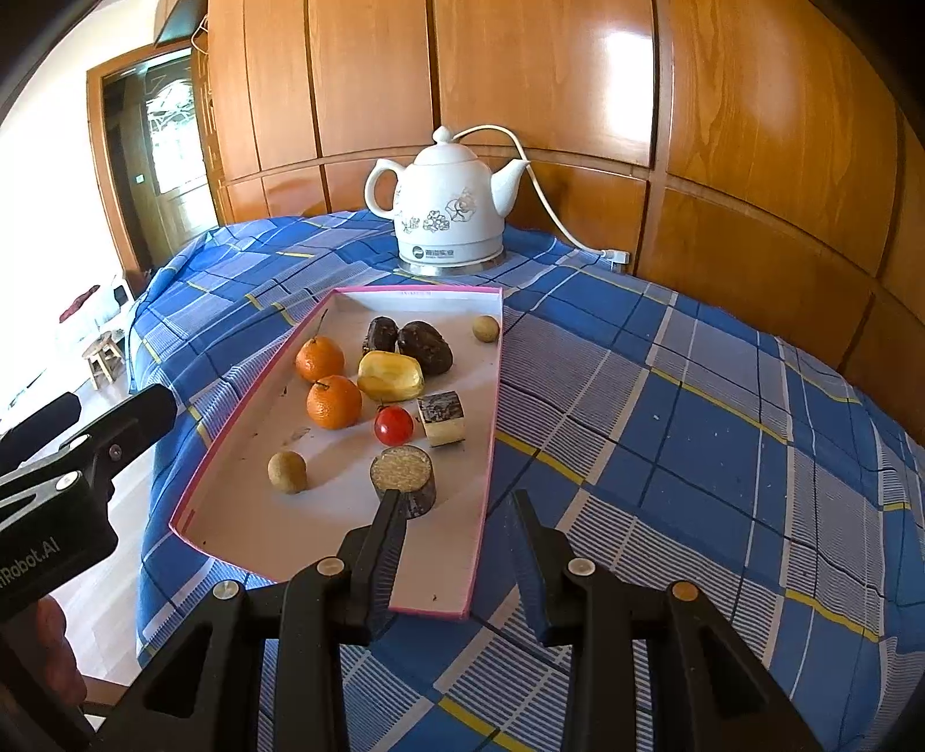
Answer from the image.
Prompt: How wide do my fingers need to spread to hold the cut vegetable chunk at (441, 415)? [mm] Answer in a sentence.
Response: The cut vegetable chunk at (441, 415) measures 25 millimetres across.

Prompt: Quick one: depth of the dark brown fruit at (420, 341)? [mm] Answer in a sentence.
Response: The range from the camera to the dark brown fruit at (420, 341) is 270 millimetres.

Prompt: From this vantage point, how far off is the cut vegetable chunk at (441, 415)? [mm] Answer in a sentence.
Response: The depth of the cut vegetable chunk at (441, 415) is 216 millimetres.

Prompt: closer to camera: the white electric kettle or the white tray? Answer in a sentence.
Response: Comparing the white electric kettle with the white tray, the nearer to the camera is the white tray.

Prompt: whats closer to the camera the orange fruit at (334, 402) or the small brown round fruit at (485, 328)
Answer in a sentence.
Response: Of the orange fruit at (334, 402) and the small brown round fruit at (485, 328), the shallower in depth is the orange fruit.

